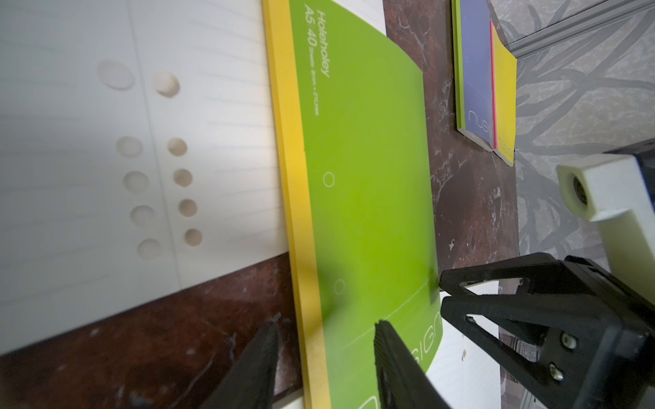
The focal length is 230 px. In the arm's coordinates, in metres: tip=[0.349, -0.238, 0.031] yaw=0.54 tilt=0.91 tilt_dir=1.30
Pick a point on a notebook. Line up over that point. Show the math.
Notebook: pixel (142, 193)
Spot straight below the gripper: (317, 329)
Offset right in the picture ≈ -0.062 m
Offset up in the picture ≈ 0.050 m
Picture right, in the arm's axes = (cos(yaw), sin(yaw)) = (cos(0.54), sin(0.54)) = (0.858, 0.514)
Picture up, in the arm's axes = (-sin(yaw), cos(yaw)) = (-0.514, 0.858)
Move = offset right × picture right + offset up × picture up = -0.062 × (0.858, 0.514) + 0.050 × (-0.514, 0.858) = (-0.079, 0.011) m
New position = tip + move = (0.349, -0.238) + (-0.079, 0.011) = (0.270, -0.227) m
Length of the move = √((-0.079)² + 0.011²) = 0.080 m
Already lined up (within 0.02 m)? 0.080 ≥ 0.02, so no
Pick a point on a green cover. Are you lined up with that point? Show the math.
Green cover: pixel (362, 108)
Spot straight below the gripper: (317, 329)
Offset right in the picture ≈ 0.030 m
Offset up in the picture ≈ 0.103 m
Picture right, in the arm's axes = (cos(yaw), sin(yaw)) = (cos(0.54), sin(0.54)) = (0.858, 0.514)
Picture up, in the arm's axes = (-sin(yaw), cos(yaw)) = (-0.514, 0.858)
Move = offset right × picture right + offset up × picture up = 0.030 × (0.858, 0.514) + 0.103 × (-0.514, 0.858) = (-0.027, 0.104) m
New position = tip + move = (0.349, -0.238) + (-0.027, 0.104) = (0.322, -0.134) m
Length of the move = √((-0.027)² + 0.104²) = 0.107 m
Lined up (within 0.02 m)? 0.107 ≥ 0.02, so no
